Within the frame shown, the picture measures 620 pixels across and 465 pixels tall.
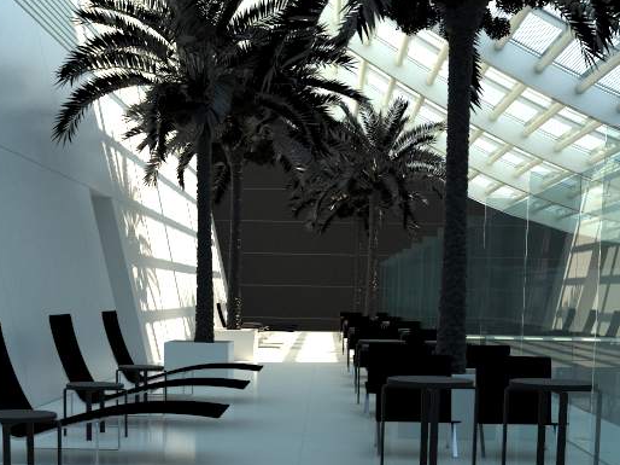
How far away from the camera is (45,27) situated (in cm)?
1840

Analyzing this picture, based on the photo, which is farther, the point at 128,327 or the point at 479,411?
the point at 128,327

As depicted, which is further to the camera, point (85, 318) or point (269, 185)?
point (269, 185)

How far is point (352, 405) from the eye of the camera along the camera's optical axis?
44.4 feet

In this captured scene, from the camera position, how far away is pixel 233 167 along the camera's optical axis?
74.7ft

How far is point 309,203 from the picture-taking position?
38.8m

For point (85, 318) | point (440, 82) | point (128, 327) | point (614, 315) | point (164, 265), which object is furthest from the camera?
point (440, 82)

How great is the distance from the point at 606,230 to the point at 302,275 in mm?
33900

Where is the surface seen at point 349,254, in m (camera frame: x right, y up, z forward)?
(1.52, -0.88, 41.46)

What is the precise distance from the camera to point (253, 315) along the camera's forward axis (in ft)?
136

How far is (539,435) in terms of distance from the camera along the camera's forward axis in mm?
8549

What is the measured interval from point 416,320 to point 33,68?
36.9 feet

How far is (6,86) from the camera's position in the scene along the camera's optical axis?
14.9m

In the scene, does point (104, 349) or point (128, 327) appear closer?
point (104, 349)

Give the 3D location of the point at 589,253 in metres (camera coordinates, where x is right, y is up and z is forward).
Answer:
(2.63, -0.20, 10.06)

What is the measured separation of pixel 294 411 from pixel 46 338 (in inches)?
138

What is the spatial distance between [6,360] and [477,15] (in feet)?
18.9

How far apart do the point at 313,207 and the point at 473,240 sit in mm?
25529

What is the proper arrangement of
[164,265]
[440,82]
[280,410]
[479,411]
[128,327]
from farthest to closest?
[440,82], [164,265], [128,327], [280,410], [479,411]

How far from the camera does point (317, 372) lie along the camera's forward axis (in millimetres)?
19222

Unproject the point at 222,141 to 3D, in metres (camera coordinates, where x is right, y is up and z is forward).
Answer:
(-1.79, 1.79, 22.23)

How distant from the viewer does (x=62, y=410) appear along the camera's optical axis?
12.3 meters

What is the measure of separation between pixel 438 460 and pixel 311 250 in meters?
32.6
